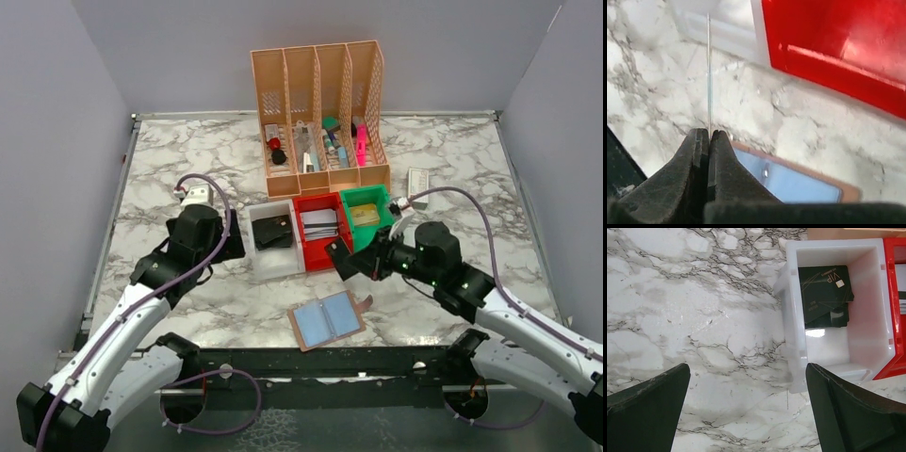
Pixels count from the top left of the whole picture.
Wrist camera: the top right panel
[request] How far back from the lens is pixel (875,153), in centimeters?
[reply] 27.6 cm
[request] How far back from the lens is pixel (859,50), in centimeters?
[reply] 29.0 cm
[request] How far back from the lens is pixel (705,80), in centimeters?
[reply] 37.2 cm
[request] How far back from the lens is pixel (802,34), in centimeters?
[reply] 29.2 cm
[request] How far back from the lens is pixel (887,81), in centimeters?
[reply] 23.3 cm
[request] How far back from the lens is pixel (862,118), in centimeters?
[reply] 28.5 cm
